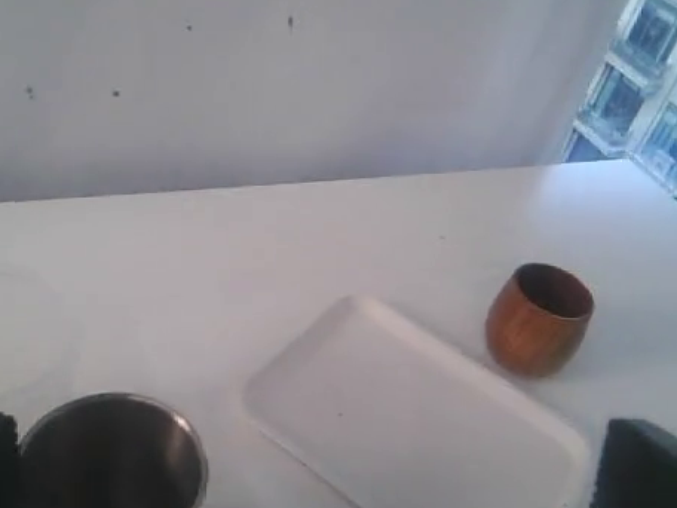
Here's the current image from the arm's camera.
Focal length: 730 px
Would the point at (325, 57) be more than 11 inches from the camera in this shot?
yes

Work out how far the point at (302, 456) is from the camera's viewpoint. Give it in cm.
around 50.1 centimeters

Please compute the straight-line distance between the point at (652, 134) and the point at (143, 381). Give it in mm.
around 2573 millimeters

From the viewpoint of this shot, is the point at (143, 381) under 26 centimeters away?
no

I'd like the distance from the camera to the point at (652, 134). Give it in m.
around 2.706 meters

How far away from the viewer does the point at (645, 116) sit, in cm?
around 269.2 centimeters

